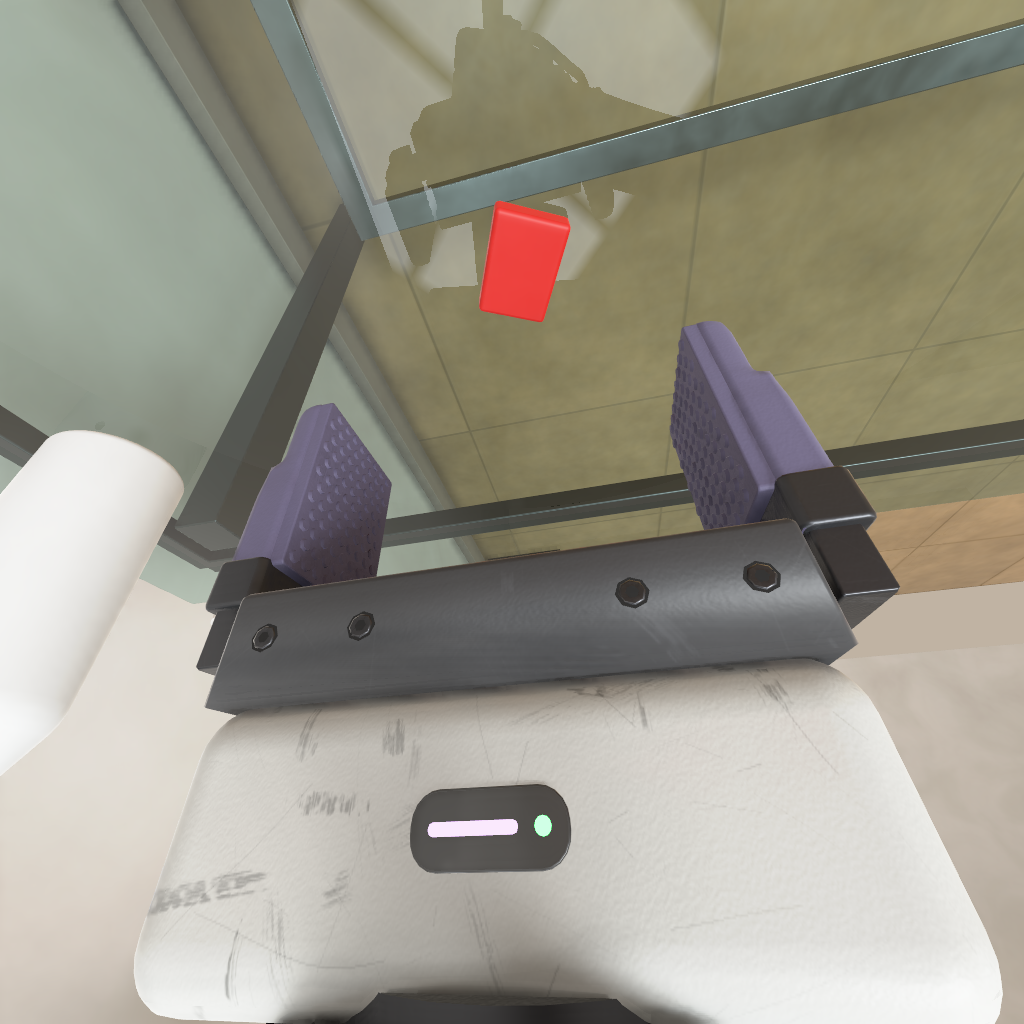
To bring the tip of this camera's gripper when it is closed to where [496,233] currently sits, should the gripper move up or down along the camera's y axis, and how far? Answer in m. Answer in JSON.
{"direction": "up", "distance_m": 0.072}

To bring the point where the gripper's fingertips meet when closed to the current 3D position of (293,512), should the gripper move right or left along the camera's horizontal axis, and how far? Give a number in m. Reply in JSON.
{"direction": "left", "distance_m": 0.050}

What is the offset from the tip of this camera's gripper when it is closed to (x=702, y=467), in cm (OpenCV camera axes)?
(4.7, 1.7, -2.3)

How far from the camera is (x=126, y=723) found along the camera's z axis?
0.44m

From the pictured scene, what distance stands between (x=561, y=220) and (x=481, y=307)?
0.04 meters

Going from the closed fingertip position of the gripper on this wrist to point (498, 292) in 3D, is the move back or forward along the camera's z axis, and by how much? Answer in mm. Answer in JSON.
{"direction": "forward", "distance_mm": 42}

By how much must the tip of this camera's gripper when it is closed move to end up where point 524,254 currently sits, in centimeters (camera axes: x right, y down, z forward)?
(0.5, -6.8, 3.1)

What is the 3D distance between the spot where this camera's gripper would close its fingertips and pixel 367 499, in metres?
0.05

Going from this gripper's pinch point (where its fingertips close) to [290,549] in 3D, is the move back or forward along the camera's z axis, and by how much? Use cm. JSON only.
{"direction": "back", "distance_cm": 3.5}

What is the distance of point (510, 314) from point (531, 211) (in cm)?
3.7

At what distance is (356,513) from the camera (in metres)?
0.12

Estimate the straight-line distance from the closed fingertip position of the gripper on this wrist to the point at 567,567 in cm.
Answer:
7.2

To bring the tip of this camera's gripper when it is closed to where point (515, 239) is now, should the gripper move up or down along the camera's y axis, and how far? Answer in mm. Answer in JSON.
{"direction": "up", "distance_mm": 71}

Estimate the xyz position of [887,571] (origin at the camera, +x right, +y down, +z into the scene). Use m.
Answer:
(0.056, 0.009, 0.063)

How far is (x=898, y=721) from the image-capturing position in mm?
3171

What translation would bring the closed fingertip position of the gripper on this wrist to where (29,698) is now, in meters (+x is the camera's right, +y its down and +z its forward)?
(-0.198, 0.105, 0.047)

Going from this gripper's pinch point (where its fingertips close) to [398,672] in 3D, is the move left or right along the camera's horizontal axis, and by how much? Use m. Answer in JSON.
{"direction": "left", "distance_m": 0.017}

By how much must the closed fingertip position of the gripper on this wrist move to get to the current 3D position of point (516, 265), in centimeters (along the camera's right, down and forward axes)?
(0.2, -6.5, 3.4)

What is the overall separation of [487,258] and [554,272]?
0.086 ft

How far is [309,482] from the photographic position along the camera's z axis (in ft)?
0.34
